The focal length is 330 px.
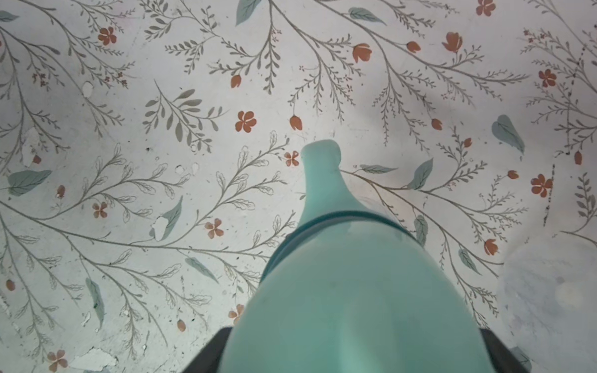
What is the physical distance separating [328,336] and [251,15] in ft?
0.851

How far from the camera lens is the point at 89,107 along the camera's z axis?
0.943ft

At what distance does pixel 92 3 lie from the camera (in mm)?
290

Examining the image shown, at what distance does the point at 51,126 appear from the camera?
291mm

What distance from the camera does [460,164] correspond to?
0.796 ft

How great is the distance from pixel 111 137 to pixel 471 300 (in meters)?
0.299

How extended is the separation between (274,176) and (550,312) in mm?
230

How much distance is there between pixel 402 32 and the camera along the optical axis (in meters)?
0.252

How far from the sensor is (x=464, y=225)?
241mm

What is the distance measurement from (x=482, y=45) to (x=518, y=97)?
0.048 m

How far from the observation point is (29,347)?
0.287 m

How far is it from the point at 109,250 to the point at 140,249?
0.076 feet

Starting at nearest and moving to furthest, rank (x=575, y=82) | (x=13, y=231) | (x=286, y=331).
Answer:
(x=286, y=331)
(x=575, y=82)
(x=13, y=231)

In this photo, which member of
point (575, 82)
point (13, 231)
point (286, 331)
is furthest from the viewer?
point (13, 231)

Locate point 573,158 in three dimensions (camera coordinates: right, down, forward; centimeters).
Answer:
(21.7, -2.0, 22.9)

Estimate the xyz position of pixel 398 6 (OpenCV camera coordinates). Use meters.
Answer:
(0.082, -0.137, 0.253)

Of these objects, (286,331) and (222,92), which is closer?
(286,331)

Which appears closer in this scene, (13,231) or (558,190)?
(558,190)

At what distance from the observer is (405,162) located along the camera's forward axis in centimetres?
24.9

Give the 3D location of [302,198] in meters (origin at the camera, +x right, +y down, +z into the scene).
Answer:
(0.005, 0.008, 0.260)

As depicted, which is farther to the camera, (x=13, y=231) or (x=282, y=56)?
(x=13, y=231)

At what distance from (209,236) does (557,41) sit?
31.2 centimetres

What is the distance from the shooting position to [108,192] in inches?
11.14
